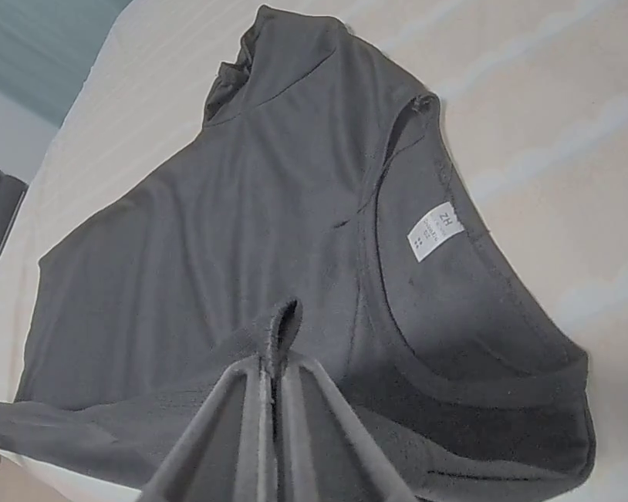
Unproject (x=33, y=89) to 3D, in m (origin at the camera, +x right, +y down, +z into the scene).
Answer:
(-1.610, -0.857, 1.814)

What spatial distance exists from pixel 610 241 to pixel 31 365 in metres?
0.631

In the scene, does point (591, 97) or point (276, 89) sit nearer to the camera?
point (591, 97)

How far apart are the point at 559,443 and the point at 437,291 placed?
92 millimetres

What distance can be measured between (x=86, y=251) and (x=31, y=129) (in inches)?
86.09

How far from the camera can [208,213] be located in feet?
1.169

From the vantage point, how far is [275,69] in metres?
0.372

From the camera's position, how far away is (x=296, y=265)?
27.2 centimetres

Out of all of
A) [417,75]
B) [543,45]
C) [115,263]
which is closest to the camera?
[543,45]

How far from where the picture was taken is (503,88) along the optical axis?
8.74 inches

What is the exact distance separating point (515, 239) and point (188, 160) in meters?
0.333

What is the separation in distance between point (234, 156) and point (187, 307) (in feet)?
0.473

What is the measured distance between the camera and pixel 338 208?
267 mm

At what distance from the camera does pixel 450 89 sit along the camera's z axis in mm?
245

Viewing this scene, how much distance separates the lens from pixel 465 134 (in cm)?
23.0

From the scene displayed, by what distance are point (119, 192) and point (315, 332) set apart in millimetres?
412

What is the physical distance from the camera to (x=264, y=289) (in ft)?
0.926

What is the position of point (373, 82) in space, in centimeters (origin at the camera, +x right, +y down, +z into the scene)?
(4.6, -12.1, 27.5)

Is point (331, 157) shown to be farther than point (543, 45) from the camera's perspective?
Yes

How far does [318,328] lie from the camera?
0.237m

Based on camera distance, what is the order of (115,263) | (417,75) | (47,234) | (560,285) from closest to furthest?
(560,285), (417,75), (115,263), (47,234)

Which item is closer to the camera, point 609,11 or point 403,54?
point 609,11

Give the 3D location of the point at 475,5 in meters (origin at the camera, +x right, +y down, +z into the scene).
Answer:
(0.126, -0.174, 0.250)
